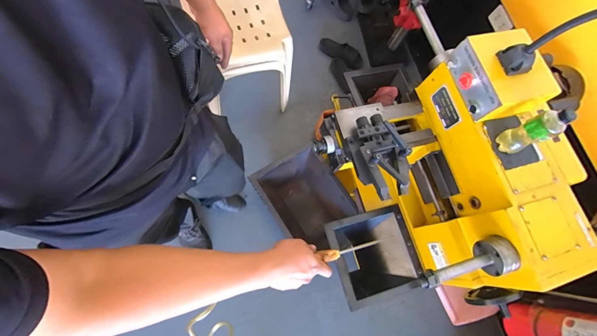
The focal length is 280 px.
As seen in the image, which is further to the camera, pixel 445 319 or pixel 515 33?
pixel 445 319

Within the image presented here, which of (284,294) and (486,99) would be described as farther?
(284,294)

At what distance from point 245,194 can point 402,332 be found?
0.917m

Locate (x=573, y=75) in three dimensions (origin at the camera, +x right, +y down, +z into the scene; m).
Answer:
(0.880, -0.297, 0.908)

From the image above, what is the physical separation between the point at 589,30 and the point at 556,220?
25.27 inches

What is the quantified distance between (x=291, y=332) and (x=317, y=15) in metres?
1.682

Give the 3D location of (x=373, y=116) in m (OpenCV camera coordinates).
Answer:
(0.204, -0.140, 0.771)

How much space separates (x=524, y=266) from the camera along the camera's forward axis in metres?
0.678

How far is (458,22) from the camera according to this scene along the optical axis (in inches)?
50.79

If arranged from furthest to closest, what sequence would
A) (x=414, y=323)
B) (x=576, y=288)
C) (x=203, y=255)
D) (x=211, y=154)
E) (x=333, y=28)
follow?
(x=333, y=28), (x=414, y=323), (x=576, y=288), (x=211, y=154), (x=203, y=255)

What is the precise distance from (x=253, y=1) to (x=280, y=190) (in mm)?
806

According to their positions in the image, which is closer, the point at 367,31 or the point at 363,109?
the point at 363,109

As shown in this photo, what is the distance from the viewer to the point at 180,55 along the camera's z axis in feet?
1.394

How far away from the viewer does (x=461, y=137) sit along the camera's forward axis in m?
0.790

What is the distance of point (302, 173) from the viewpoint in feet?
4.403

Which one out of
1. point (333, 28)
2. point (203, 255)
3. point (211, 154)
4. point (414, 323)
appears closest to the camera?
point (203, 255)

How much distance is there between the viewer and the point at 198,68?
445mm

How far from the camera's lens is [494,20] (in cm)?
114.8

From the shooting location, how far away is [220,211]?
1.254 meters

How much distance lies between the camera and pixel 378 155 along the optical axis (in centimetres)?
68.4

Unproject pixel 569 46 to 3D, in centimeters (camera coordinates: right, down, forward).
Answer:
(88.1, -39.5, 92.2)

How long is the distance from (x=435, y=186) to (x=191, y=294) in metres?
0.789

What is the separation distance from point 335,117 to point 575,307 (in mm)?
1008
